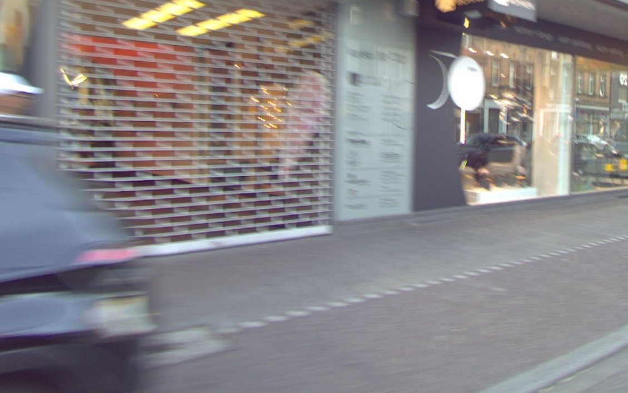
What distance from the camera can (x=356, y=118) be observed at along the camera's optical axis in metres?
7.47

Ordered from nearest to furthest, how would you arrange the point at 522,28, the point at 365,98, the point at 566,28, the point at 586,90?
the point at 365,98, the point at 522,28, the point at 566,28, the point at 586,90

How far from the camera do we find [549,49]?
10708mm

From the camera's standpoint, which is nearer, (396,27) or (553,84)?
(396,27)

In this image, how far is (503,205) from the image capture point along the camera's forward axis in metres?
9.49

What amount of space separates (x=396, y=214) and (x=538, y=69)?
17.6ft

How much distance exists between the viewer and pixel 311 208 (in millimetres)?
7230

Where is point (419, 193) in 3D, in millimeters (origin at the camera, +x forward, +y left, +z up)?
(8281, -1608, 41)

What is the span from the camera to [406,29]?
7.81 m

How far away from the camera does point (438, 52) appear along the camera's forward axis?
820 cm

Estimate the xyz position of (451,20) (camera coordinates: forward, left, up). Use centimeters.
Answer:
(810, -212, 258)

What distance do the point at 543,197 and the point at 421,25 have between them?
170 inches

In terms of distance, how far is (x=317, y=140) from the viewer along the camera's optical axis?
24.7 feet

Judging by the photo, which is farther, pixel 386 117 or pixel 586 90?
pixel 586 90

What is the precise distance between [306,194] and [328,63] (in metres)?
1.68

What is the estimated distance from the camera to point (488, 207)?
9251 millimetres

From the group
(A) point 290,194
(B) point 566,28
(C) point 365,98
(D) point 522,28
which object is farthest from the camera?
(B) point 566,28

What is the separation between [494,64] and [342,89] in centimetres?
810

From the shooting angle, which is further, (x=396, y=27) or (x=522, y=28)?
(x=522, y=28)

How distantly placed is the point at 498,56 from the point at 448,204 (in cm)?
533

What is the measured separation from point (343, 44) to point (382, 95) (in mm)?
940

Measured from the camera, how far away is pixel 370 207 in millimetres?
7733

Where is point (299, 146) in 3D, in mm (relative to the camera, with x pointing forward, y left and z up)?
(7777, 193, 679)
